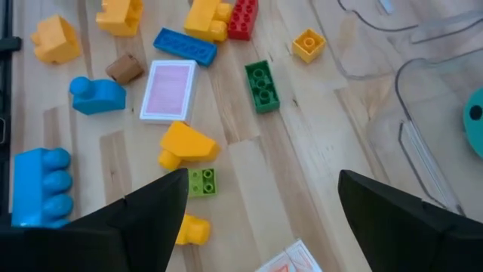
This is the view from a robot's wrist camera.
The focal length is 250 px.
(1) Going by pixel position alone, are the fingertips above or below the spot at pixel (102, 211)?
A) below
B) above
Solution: B
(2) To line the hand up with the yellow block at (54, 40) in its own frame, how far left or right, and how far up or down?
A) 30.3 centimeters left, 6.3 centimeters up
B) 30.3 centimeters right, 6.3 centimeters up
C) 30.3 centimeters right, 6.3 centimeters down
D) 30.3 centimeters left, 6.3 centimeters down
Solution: A
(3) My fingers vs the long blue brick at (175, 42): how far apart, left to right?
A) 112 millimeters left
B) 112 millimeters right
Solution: A
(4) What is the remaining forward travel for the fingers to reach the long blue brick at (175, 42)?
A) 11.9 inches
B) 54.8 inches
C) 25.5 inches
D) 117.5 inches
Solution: A
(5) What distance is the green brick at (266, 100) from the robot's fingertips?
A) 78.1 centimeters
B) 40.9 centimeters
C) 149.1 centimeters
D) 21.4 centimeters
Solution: D
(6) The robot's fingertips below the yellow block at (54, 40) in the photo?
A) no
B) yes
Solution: B
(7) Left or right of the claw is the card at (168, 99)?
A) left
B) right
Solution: A
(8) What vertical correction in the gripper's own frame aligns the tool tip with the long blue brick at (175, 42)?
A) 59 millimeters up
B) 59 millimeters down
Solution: A
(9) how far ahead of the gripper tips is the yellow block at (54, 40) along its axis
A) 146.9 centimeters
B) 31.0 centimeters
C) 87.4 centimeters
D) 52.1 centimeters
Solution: B
